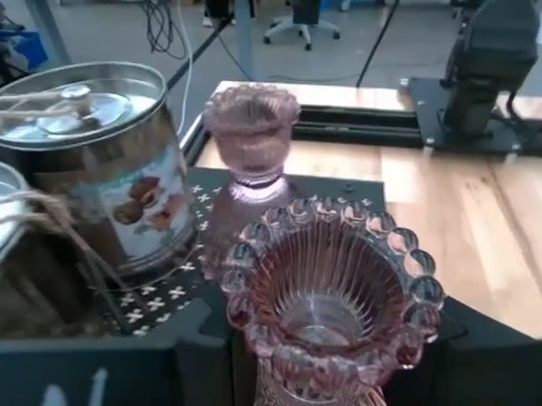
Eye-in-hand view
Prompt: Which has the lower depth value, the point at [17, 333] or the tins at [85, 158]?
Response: the point at [17, 333]

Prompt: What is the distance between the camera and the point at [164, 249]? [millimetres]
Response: 178 millimetres

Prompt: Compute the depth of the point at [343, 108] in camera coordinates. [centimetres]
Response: 55.2 centimetres

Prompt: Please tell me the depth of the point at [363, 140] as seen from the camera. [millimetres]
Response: 515 millimetres

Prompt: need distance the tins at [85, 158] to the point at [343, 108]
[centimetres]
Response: 46.9 centimetres

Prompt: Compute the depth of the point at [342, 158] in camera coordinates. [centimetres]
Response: 49.3 centimetres

